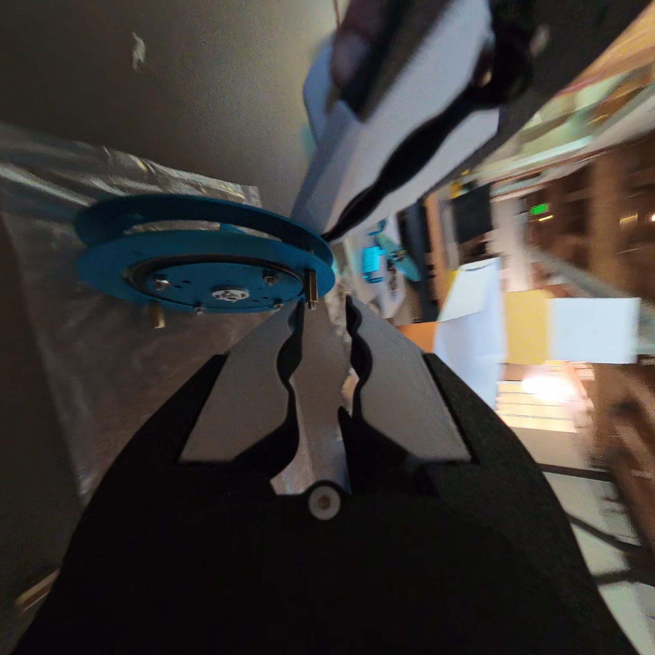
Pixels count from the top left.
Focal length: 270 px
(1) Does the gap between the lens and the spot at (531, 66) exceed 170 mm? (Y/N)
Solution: N.
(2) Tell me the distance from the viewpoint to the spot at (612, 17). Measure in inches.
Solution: That's 3.6 in.
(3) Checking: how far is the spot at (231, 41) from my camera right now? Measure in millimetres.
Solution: Roughly 248 mm.
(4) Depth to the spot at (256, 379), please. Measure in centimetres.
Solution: Maybe 8.4 cm.
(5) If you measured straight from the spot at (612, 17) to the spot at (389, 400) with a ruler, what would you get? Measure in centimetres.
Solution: Somewhere around 14.5 cm.
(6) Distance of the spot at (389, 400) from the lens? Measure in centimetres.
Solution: That's 7.7 cm.
